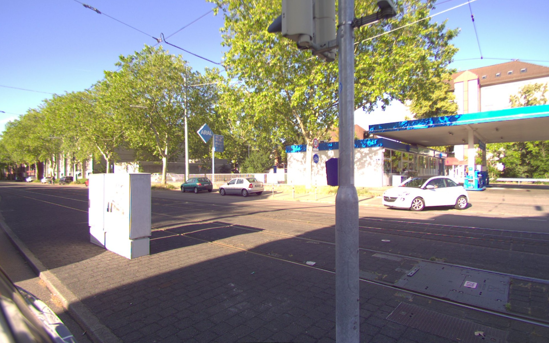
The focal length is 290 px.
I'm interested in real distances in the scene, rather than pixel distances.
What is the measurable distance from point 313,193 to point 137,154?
5757 cm

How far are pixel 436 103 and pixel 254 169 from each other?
38.0 metres

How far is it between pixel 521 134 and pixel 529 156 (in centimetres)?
2358

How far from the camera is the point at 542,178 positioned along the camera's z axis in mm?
36739

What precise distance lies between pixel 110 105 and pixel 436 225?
28188mm

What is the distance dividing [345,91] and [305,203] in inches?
551

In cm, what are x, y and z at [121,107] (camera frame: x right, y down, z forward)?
(-1452, -600, 2788)

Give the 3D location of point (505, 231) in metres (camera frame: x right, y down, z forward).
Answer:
(5.49, 1.38, 6.67)

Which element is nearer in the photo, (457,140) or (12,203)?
(12,203)

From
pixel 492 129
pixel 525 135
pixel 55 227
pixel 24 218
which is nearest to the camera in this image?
pixel 55 227

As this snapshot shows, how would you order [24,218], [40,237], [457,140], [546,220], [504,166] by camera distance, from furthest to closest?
[504,166], [457,140], [24,218], [546,220], [40,237]

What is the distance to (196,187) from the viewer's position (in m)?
25.6

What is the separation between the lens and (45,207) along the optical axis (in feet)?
43.9

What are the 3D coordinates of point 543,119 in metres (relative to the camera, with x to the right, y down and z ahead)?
(17.19, -3.12, 17.91)

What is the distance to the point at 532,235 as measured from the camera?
6168mm

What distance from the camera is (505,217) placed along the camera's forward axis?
32.1ft

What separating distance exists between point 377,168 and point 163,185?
22.4 m

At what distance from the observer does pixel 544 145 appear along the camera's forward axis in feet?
118

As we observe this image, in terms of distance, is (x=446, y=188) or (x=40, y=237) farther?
(x=446, y=188)

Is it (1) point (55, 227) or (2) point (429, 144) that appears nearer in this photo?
(1) point (55, 227)

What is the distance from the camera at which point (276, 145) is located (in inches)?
2790

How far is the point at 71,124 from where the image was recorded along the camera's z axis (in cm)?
3982

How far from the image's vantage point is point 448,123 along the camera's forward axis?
1955cm
